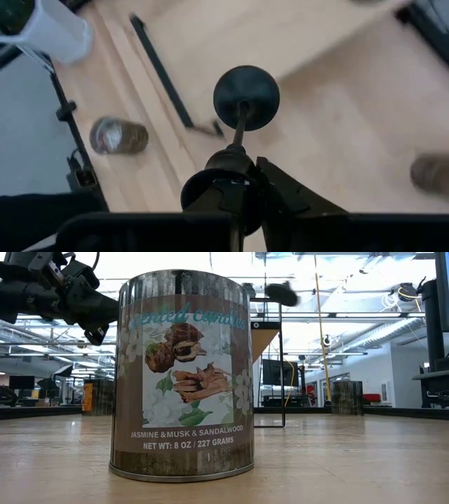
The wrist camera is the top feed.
Find which of the spot at pixel (426, 179) and the spot at pixel (378, 31) lies farther from the camera.
The spot at pixel (378, 31).
For this image, determine the depth of the spot at pixel (410, 78). In cm, please.
Roughly 40.4 cm.
Depth check: which is nearer the camera, the spot at pixel (187, 79) or the spot at pixel (424, 69)?
The spot at pixel (187, 79).
Which one is closer up, the spot at pixel (3, 131) or the spot at pixel (237, 27)?
The spot at pixel (237, 27).
Estimate how far the spot at pixel (426, 179) lies from the spot at pixel (3, 131) in the physical scene. In cm, please.
Roughly 173.8 cm.
How far is the spot at pixel (378, 31) away from the spot at pixel (237, 27), in cm?
Roughly 29.2 cm.
